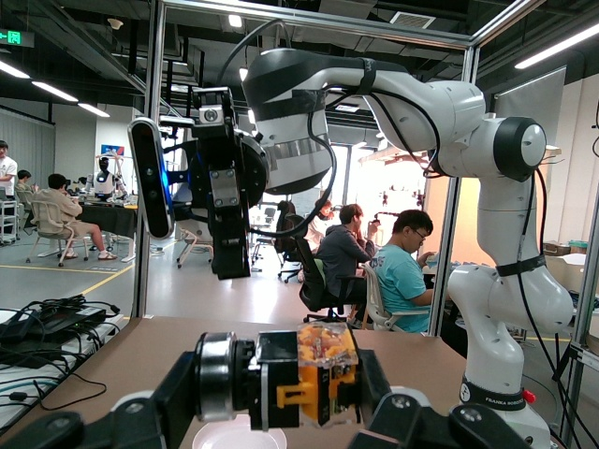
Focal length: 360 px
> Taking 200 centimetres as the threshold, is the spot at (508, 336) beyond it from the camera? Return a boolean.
false
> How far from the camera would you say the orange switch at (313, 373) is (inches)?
5.3 inches
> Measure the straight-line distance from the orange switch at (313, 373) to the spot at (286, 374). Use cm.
1.0 centimetres
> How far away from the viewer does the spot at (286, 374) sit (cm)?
13.5 centimetres
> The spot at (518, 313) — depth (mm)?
715 millimetres
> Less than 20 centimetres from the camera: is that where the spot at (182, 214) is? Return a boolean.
false
